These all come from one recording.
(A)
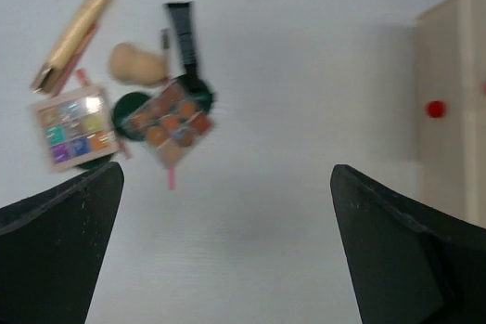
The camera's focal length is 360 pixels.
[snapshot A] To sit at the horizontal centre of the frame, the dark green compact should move right.
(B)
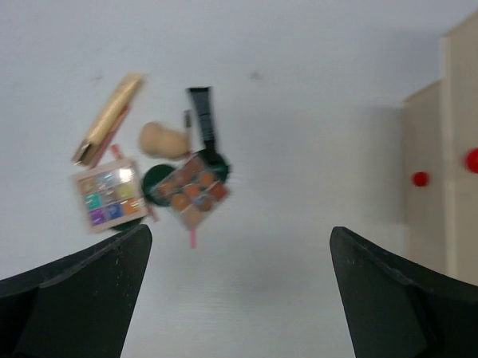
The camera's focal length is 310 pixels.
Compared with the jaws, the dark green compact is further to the left in the image.
